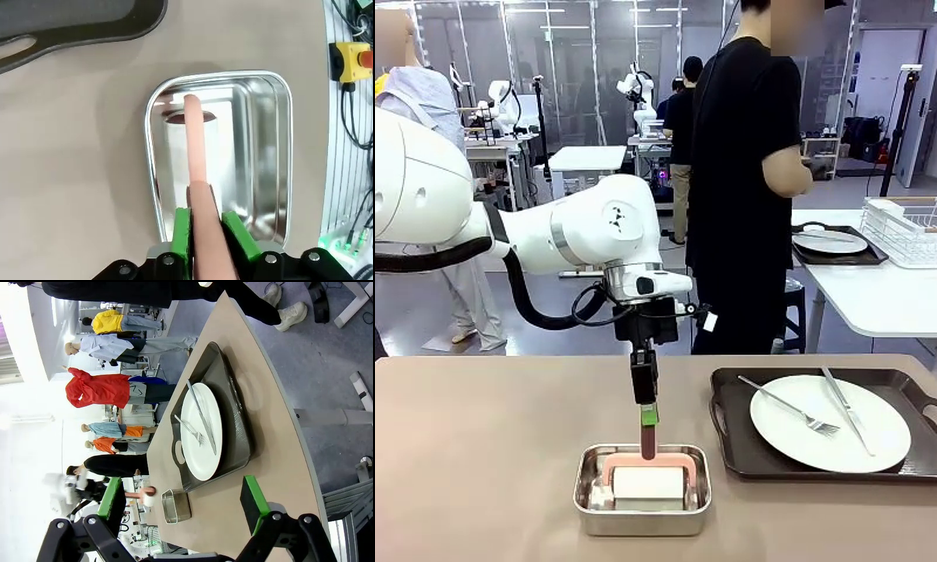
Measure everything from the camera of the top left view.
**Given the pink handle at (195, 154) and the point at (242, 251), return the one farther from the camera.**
the pink handle at (195, 154)

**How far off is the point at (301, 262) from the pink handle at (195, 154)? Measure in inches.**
3.5in

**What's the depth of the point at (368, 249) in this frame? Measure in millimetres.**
562mm

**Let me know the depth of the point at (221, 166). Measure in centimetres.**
27.9cm

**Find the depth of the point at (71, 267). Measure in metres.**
0.238m

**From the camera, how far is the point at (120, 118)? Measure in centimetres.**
23.3cm

